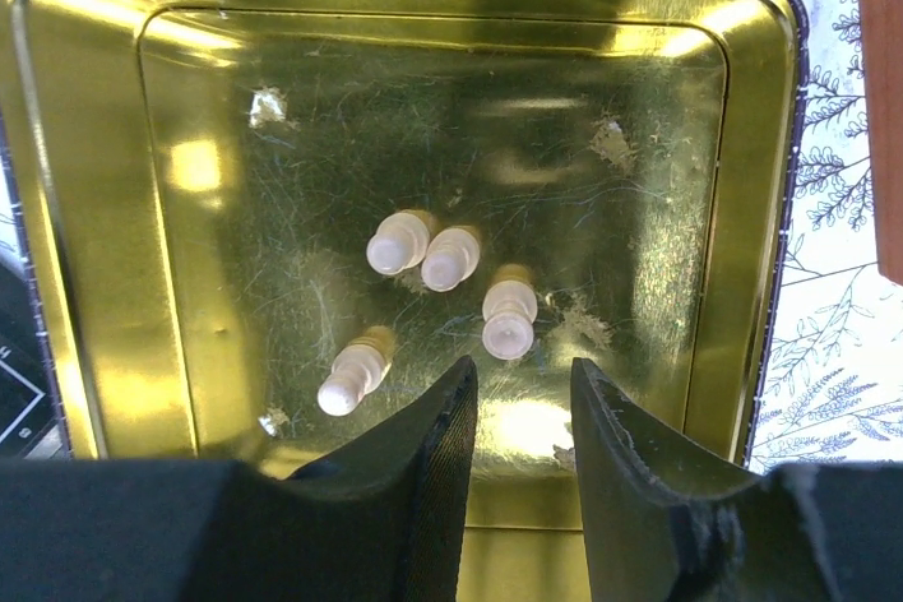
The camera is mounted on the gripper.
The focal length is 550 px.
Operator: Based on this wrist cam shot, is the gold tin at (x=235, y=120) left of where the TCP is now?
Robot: yes
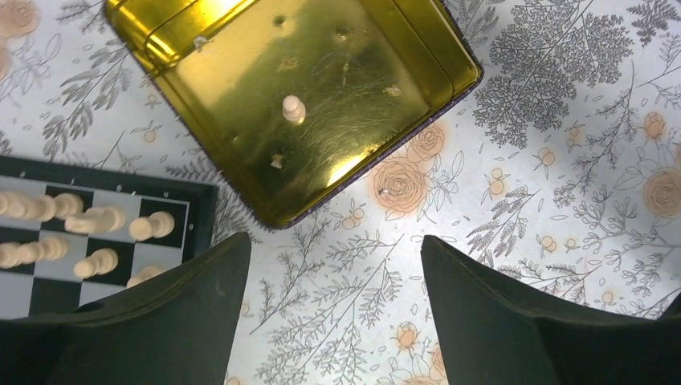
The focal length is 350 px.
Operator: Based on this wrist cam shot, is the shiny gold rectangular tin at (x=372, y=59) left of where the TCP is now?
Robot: no
